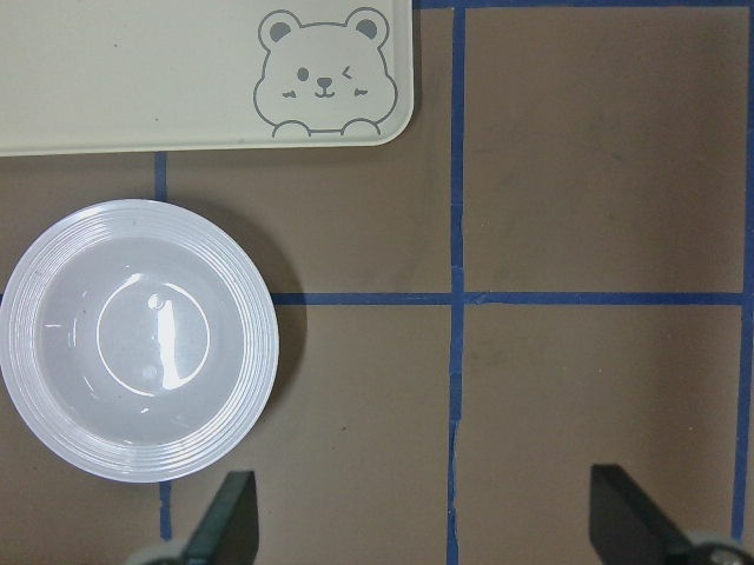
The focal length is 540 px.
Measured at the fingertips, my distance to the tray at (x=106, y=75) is 42.8cm.
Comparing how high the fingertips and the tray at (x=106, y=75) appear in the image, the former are lower.
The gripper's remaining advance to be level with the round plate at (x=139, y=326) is 28.9cm.
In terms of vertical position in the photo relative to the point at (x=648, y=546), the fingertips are further up.
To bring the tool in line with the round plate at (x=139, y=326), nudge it left.
